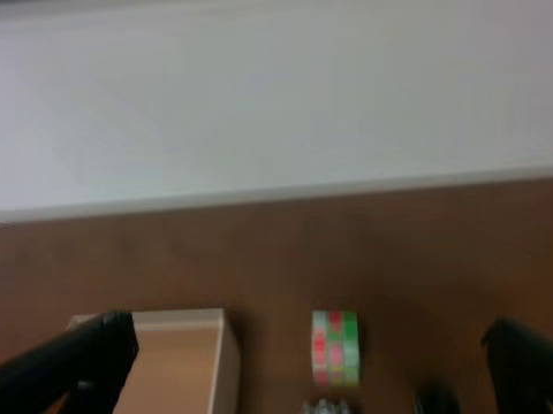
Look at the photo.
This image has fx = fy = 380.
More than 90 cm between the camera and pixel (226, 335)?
no
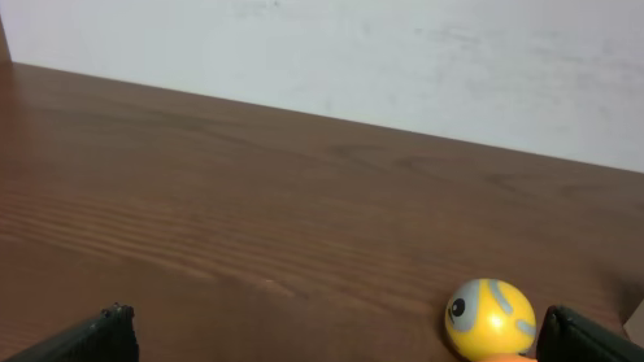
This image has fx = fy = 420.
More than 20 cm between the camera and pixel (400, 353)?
yes
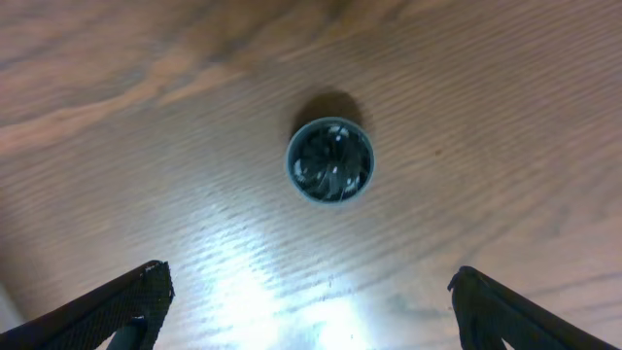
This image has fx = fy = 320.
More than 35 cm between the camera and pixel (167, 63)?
no
